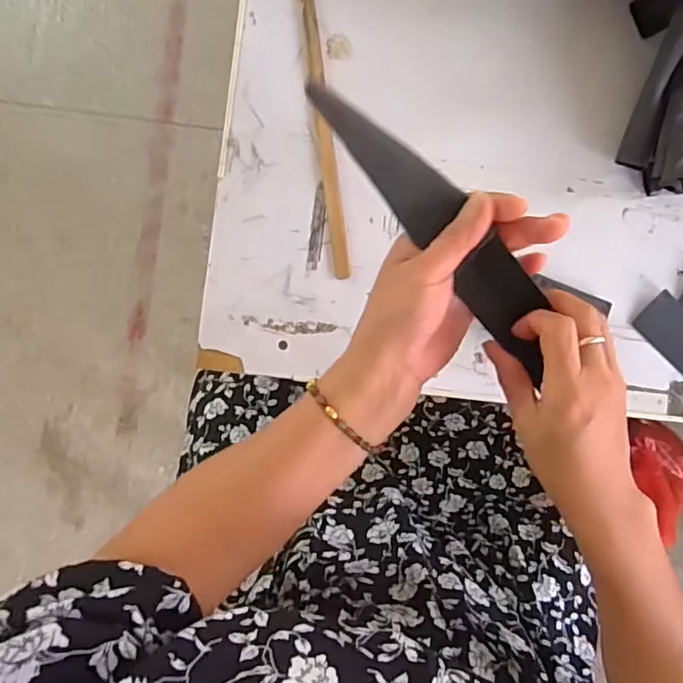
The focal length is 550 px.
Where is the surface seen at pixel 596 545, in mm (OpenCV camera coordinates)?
(161, 128, 318)

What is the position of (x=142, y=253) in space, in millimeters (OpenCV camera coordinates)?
(-434, -191, 1330)

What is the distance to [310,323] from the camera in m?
0.49

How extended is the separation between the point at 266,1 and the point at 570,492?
487mm

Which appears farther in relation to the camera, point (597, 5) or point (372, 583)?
point (597, 5)

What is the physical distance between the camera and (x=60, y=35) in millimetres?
1408

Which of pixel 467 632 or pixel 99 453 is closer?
pixel 467 632

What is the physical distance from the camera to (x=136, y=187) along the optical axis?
133.7 centimetres

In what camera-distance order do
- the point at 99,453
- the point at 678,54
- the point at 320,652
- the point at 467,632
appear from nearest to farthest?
the point at 320,652
the point at 467,632
the point at 678,54
the point at 99,453

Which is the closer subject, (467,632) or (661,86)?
(467,632)

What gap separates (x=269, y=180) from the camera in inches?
20.07

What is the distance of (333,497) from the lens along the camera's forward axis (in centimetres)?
52.4

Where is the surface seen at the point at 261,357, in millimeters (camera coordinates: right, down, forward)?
(-65, 16, 491)

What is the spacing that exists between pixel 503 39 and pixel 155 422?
1073 millimetres

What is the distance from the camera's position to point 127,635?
27.1 cm

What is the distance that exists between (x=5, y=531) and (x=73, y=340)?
441mm

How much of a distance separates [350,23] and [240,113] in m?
0.13

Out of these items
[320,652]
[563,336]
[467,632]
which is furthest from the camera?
[467,632]

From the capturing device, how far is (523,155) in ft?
1.66

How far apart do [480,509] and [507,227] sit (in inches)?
16.86

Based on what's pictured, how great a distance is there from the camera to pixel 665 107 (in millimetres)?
452

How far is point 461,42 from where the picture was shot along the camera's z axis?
0.52 metres
